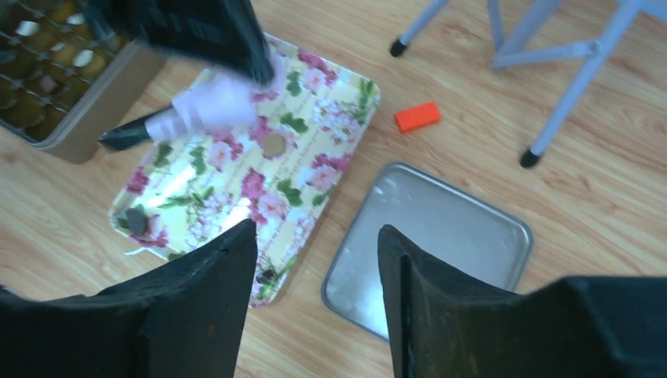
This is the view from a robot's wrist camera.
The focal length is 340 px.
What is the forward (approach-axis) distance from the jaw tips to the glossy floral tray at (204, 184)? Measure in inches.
Looks like 6.8in.
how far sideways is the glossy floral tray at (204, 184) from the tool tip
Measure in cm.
14.1cm left, more or less.
